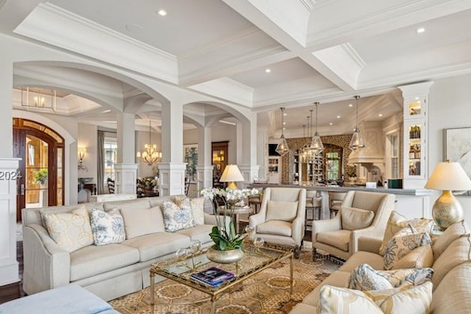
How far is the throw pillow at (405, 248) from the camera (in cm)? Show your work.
Endpoints: (383, 262), (429, 233)
Real size ≈ 40.0 cm
Size in the image = √((429 - 383)² + (262 - 233)²) = 54 px
Focal length ≈ 300 px
Depth = focal length × real size / size in the image = 300 × 40.0 / 54 = 222.2 cm
